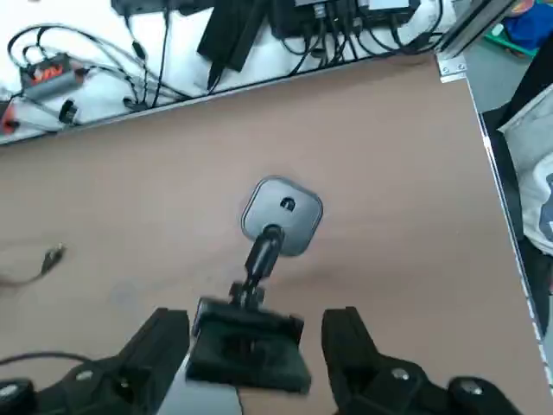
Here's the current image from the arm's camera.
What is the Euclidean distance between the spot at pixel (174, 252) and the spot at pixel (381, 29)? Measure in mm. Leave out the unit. 561
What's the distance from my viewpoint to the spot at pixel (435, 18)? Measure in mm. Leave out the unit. 630
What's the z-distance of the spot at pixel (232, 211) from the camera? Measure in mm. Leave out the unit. 597
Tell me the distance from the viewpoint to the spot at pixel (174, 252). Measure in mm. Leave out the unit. 591
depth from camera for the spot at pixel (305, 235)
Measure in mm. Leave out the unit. 578
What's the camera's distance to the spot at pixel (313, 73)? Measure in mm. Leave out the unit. 614
